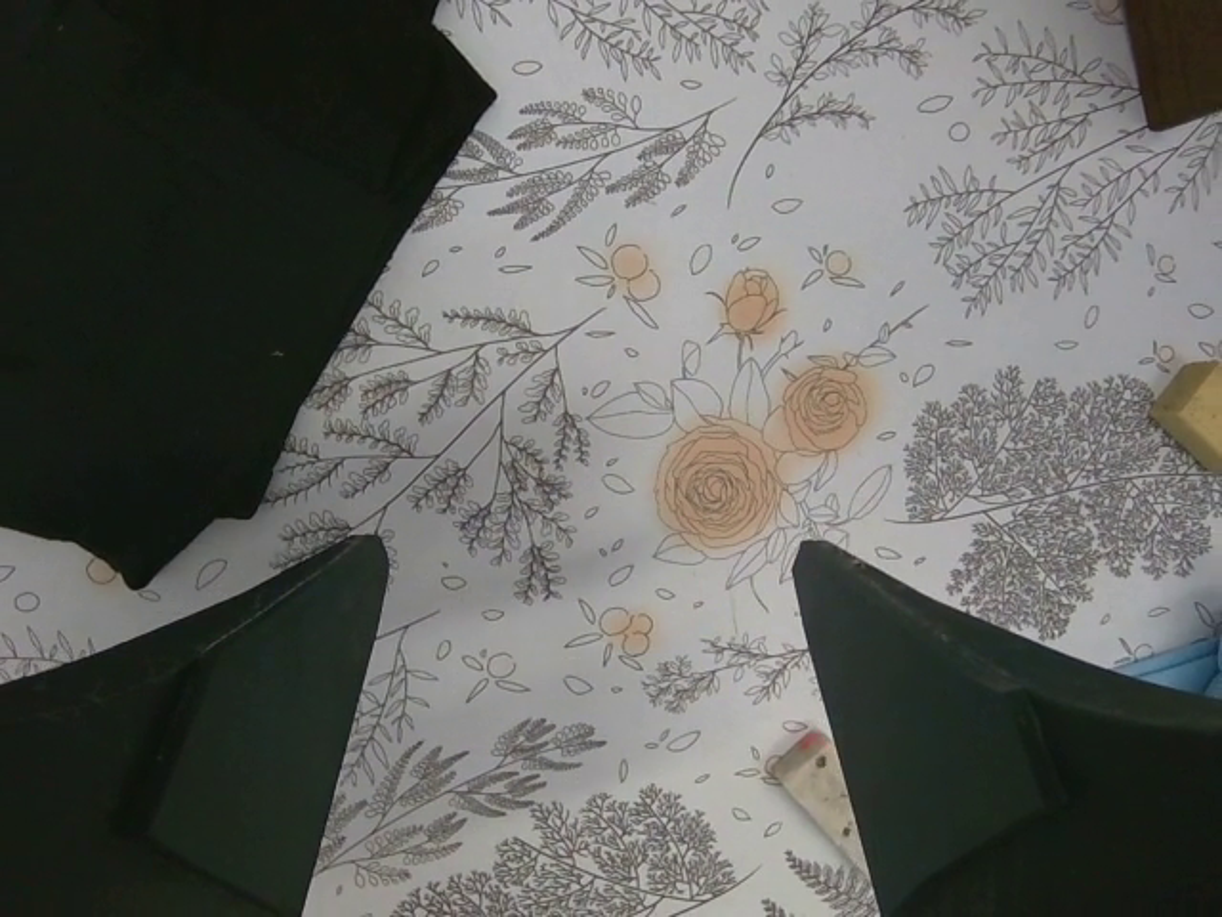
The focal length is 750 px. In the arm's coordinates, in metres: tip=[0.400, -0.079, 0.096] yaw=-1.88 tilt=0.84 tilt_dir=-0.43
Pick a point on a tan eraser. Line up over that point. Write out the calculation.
Tan eraser: pixel (1186, 409)
Where the gripper would land: (558, 514)
Error right in the picture ≈ 0.194 m
Error up in the picture ≈ 0.033 m
Picture right, in the arm's axes = (cos(yaw), sin(yaw)) = (cos(-1.88), sin(-1.88)) = (-0.304, -0.953)
Picture up, in the arm's axes = (-sin(yaw), cos(yaw)) = (0.953, -0.304)
Move = error right × picture right + error up × picture up = 0.194 × (-0.304, -0.953) + 0.033 × (0.953, -0.304) = (-0.028, -0.195) m
Target = tip + move = (0.400, -0.079) + (-0.028, -0.195) = (0.372, -0.274) m
Length of the move = √((-0.028)² + (-0.195)²) = 0.197 m
Lined up before the move (within 0.02 m)? 0.197 ≥ 0.02, so no
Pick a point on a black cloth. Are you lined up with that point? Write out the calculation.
Black cloth: pixel (222, 163)
Where the gripper would land: (558, 514)
Error right in the picture ≈ -0.088 m
Error up in the picture ≈ 0.094 m
Picture right, in the arm's axes = (cos(yaw), sin(yaw)) = (cos(-1.88), sin(-1.88)) = (-0.304, -0.953)
Picture up, in the arm's axes = (-sin(yaw), cos(yaw)) = (0.953, -0.304)
Move = error right × picture right + error up × picture up = -0.088 × (-0.304, -0.953) + 0.094 × (0.953, -0.304) = (0.116, 0.055) m
Target = tip + move = (0.400, -0.079) + (0.116, 0.055) = (0.516, -0.024) m
Length of the move = √(0.116² + 0.055²) = 0.128 m
Lined up (within 0.02 m)? 0.128 ≥ 0.02, so no
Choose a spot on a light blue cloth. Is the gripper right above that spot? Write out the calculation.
Light blue cloth: pixel (1190, 669)
Where the gripper would land: (558, 514)
Error right in the picture ≈ 0.212 m
Error up in the picture ≈ -0.054 m
Picture right, in the arm's axes = (cos(yaw), sin(yaw)) = (cos(-1.88), sin(-1.88)) = (-0.304, -0.953)
Picture up, in the arm's axes = (-sin(yaw), cos(yaw)) = (0.953, -0.304)
Move = error right × picture right + error up × picture up = 0.212 × (-0.304, -0.953) + (-0.054) × (0.953, -0.304) = (-0.116, -0.186) m
Target = tip + move = (0.400, -0.079) + (-0.116, -0.186) = (0.284, -0.265) m
Length of the move = √((-0.116)² + (-0.186)²) = 0.219 m
Lined up (within 0.02 m)? 0.219 ≥ 0.02, so no
